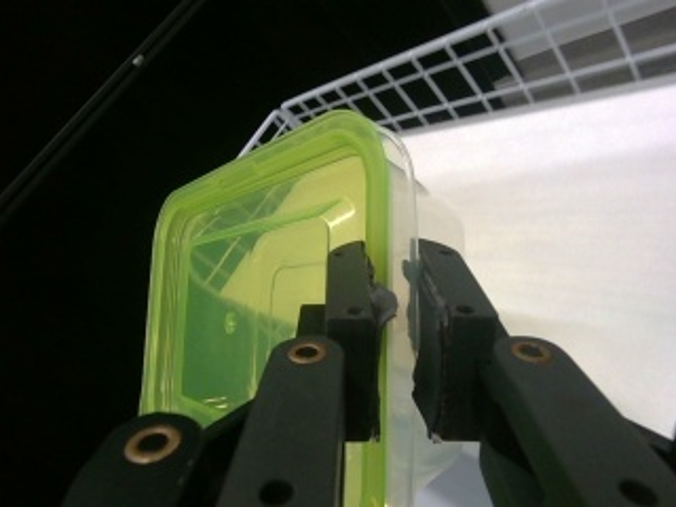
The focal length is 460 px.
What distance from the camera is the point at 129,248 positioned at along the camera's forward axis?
43.69 inches

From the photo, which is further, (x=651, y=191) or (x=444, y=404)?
(x=651, y=191)

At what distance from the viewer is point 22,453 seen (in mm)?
1024

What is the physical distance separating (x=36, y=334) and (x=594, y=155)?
3.791 feet

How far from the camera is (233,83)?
1219mm

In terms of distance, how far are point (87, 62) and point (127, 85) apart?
0.091 metres

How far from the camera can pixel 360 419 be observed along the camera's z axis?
0.082 metres

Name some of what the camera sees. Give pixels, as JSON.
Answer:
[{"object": "lid", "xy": [252, 307]}]

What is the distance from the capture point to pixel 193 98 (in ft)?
3.821

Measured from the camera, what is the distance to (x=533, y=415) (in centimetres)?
5.7

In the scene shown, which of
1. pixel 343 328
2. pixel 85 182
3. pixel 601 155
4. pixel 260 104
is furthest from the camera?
pixel 260 104

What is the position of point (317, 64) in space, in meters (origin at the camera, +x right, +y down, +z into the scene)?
(-0.058, -0.554, 1.342)

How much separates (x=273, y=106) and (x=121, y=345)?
0.739 metres

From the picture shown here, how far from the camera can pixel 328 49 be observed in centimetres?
135.8

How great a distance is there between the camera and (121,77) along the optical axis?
1.065 m

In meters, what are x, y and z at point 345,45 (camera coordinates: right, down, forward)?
(0.023, -0.626, 1.375)

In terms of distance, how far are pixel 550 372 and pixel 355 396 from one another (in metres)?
0.033

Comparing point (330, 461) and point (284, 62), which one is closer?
point (330, 461)
